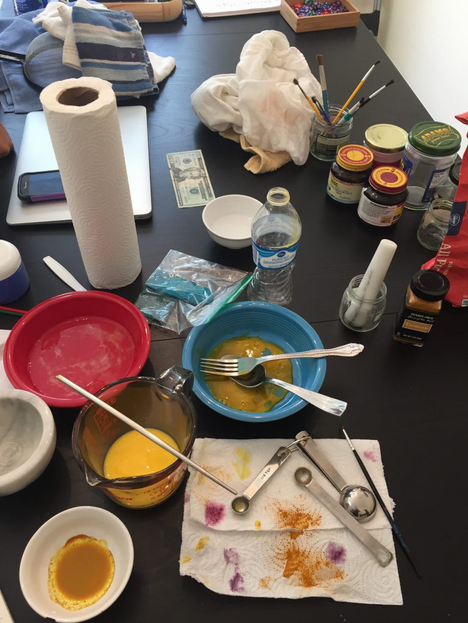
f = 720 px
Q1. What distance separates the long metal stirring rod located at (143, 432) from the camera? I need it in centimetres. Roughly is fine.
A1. I'd say 72 centimetres.

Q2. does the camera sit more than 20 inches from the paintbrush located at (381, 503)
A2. yes

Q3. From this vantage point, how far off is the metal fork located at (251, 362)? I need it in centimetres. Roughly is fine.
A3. Depth: 90 centimetres.

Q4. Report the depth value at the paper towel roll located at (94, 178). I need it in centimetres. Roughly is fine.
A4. About 89 centimetres.

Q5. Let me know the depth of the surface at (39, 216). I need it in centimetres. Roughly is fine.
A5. Estimated at 112 centimetres.

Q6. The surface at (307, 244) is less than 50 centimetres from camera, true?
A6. no

